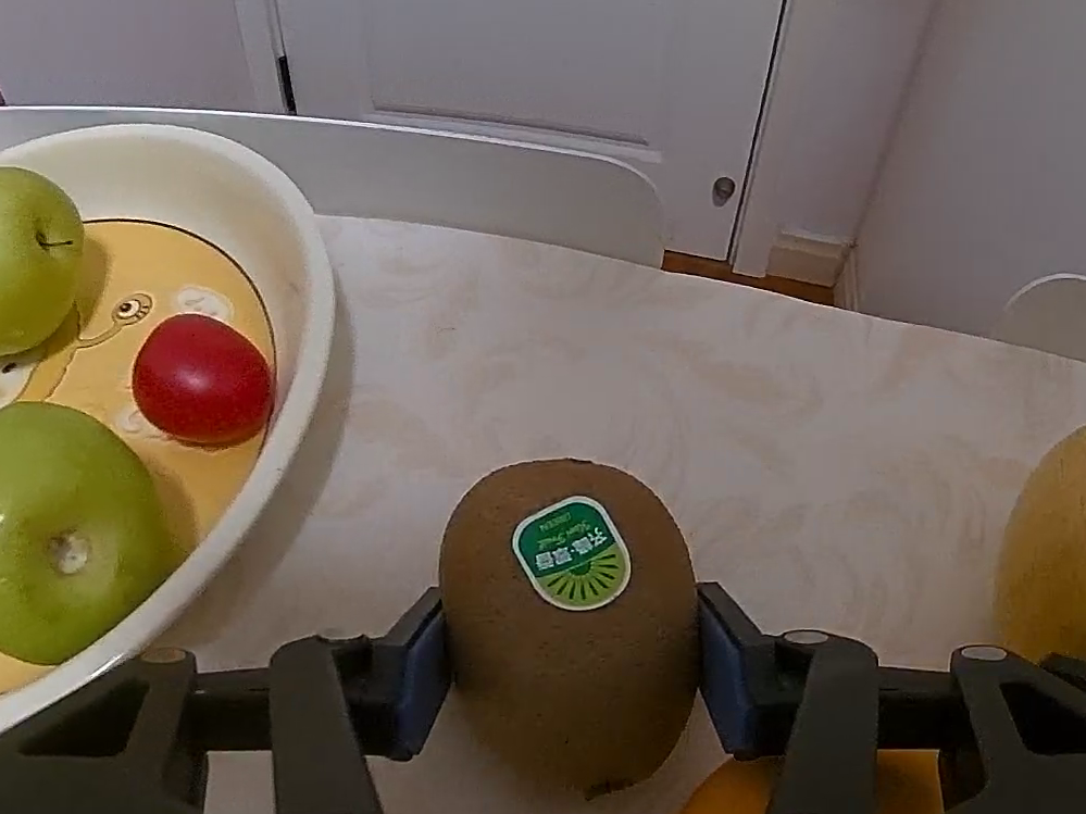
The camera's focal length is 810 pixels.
<question>To reach the kiwi, does the bowl at <142, 185> need to go left or right, judging by the image?</question>
<answer>right</answer>
<question>Looking at this image, is the kiwi too wide for a gripper whose fingers open to 2 centimeters? Answer yes or no.</question>
<answer>Yes</answer>
<question>If the robot picked up the green apple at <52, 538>, would it need to carry it left or right to reach the kiwi?</question>
<answer>right</answer>
<question>Suppose the bowl at <142, 185> doesn't move. Would the green apple have to travel farther from the camera or closer to the camera to reach it?</question>
<answer>farther</answer>
<question>vertically in the picture, does the bowl at <142, 185> go down or up to reach the green apple?</question>
<answer>down</answer>
<question>Assuming the bowl at <142, 185> stays put, should the kiwi be carried down or up in the picture to reach it?</question>
<answer>up</answer>
